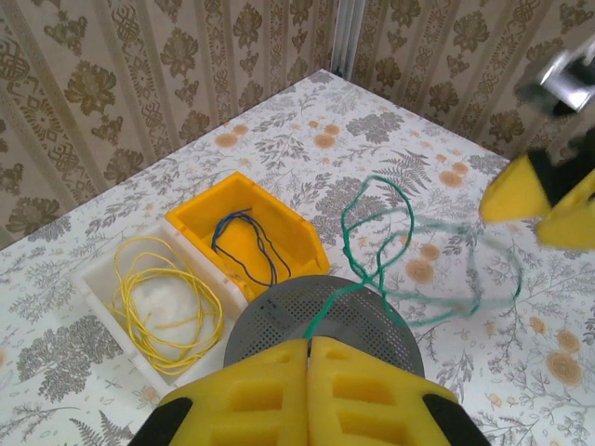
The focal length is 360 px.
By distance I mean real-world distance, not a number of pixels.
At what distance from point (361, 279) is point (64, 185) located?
439 millimetres

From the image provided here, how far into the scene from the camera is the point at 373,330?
0.384 m

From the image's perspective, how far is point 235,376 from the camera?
0.073m

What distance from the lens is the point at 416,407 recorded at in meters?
0.061

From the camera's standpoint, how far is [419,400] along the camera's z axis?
2.46 inches

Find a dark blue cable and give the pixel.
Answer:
(246, 246)

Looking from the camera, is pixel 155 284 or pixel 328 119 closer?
pixel 155 284

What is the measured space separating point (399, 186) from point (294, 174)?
181 millimetres

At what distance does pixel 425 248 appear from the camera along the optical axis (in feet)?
1.773

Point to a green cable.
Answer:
[323, 310]

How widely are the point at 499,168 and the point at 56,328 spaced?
0.742 m

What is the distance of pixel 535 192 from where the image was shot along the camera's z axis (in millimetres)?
303

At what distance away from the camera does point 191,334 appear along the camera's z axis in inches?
17.00

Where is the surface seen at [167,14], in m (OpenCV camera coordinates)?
(-0.183, -0.288, 0.493)

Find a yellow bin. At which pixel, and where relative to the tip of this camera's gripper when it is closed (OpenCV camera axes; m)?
[200,218], offset (-0.136, -0.041, 0.392)

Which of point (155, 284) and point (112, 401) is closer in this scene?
point (112, 401)

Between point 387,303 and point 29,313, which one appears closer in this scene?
point 387,303

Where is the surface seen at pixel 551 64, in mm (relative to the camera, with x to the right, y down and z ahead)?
(168, -106, 239)

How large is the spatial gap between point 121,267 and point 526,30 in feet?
2.389

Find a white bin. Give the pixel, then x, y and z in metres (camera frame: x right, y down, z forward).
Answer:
[93, 269], at (-0.227, 0.051, 0.394)

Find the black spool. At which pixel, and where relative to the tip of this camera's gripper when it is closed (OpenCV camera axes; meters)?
[372,325], offset (0.075, 0.075, 0.293)

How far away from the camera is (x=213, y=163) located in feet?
2.047
